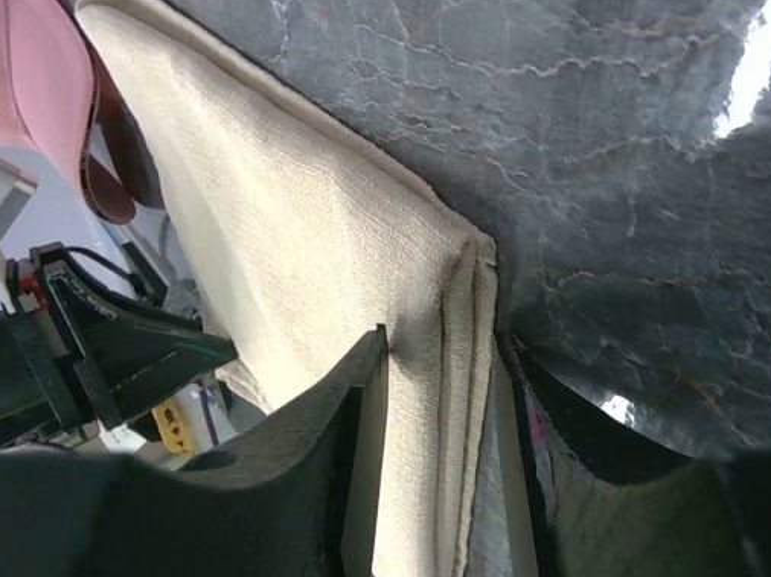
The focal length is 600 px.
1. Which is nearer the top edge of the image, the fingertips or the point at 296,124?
The point at 296,124 is closer to the top edge than the fingertips.
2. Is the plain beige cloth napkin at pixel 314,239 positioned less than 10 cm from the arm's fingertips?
Yes.
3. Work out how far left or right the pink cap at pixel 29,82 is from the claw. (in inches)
I'd say 10.1 in left.
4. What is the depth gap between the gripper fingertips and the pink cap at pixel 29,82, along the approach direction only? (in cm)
24.6 cm from the fingertips.
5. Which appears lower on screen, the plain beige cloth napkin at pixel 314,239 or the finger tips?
The finger tips are lower in the shot.
